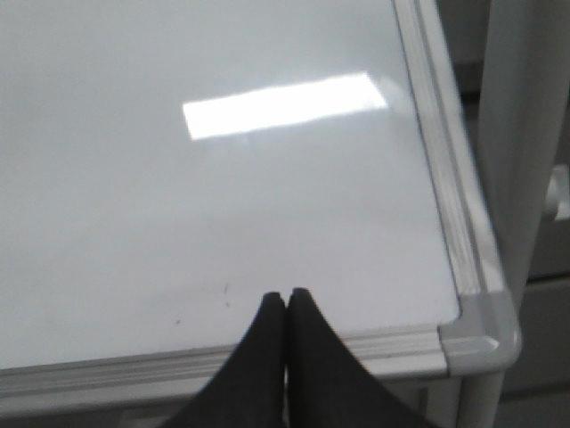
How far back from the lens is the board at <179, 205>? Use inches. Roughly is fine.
8 in
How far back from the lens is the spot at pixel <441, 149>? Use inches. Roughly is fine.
8 in
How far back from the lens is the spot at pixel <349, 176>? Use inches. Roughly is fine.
8 in
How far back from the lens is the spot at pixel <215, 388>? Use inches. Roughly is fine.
3 in
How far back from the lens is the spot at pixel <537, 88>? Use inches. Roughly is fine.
6 in
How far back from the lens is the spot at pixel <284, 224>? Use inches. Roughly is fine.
8 in
